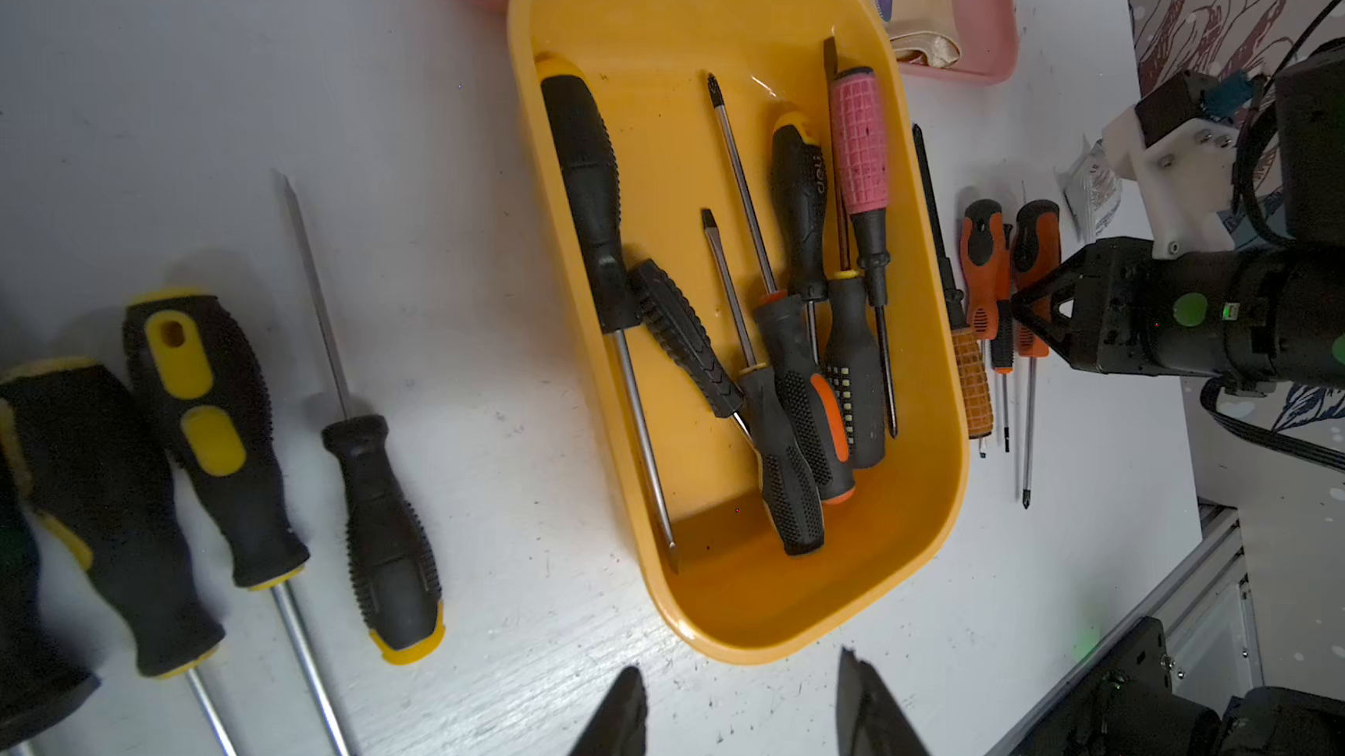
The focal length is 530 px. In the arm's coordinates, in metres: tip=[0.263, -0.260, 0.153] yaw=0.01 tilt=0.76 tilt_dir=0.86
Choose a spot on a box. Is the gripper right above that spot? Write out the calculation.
Box: at (646, 52)
Going straight down, the gripper lands at: (559, 546)
Error right in the picture ~ 0.028 m
Error up in the picture ~ 0.198 m
Picture right, in the arm's axes = (cos(yaw), sin(yaw)) = (cos(0.01), sin(0.01)) = (1.000, 0.010)
Picture up, in the arm's axes = (-sin(yaw), cos(yaw)) = (-0.010, 1.000)
Move = error right * picture right + error up * picture up = 0.028 * (1.000, 0.010) + 0.198 * (-0.010, 1.000) = (0.026, 0.198) m
Goal = tip + move = (0.263, -0.260) + (0.026, 0.198) = (0.289, -0.062) m
Distance to move = sqrt(0.026**2 + 0.198**2) = 0.200 m
Lined up (within 0.02 m)? 0.200 >= 0.02, so no
